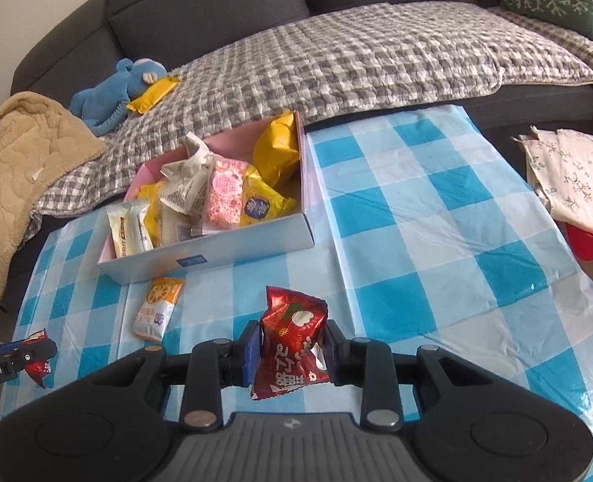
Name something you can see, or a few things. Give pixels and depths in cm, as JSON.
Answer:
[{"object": "red packet", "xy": [291, 343], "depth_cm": 12.5}]

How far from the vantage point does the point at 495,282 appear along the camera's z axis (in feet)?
0.71

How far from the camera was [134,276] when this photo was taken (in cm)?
32.7

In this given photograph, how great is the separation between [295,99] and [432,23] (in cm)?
39.2

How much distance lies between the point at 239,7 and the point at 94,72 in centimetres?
50.3

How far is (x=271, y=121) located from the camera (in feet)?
1.20

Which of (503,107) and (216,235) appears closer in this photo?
(216,235)

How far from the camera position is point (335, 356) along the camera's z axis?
0.10 m

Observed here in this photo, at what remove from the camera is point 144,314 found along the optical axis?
291 mm

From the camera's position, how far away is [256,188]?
315mm

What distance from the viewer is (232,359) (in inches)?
3.68

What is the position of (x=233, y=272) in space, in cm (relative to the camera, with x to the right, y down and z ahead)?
(-6.3, 3.1, 30.2)

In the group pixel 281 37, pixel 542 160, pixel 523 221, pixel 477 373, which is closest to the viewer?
pixel 477 373

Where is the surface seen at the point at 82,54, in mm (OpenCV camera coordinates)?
(-705, -637, 700)

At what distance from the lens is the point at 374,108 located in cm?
40.2

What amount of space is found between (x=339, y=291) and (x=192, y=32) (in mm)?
857

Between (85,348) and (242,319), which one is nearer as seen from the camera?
(242,319)

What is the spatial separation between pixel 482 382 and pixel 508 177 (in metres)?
0.31
